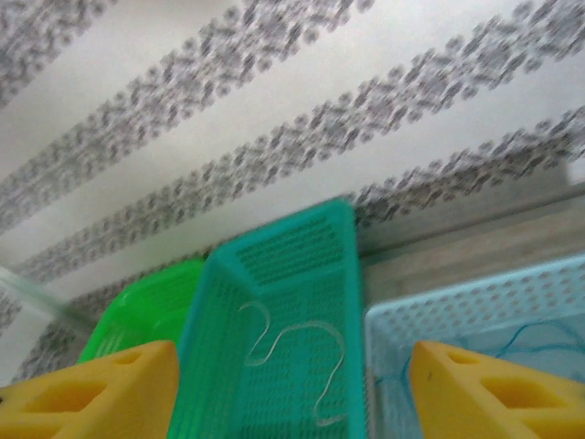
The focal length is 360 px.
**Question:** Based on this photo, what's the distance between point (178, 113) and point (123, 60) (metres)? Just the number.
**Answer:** 0.081

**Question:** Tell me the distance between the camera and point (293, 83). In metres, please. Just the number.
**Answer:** 0.401

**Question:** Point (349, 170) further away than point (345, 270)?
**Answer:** yes

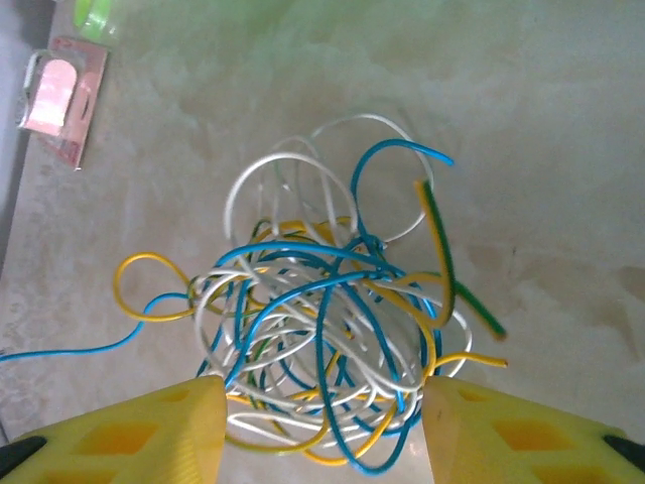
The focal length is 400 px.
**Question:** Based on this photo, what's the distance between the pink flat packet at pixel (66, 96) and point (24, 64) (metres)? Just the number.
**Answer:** 0.191

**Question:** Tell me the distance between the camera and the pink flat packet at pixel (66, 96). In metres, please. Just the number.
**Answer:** 0.310

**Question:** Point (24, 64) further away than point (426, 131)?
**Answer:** yes

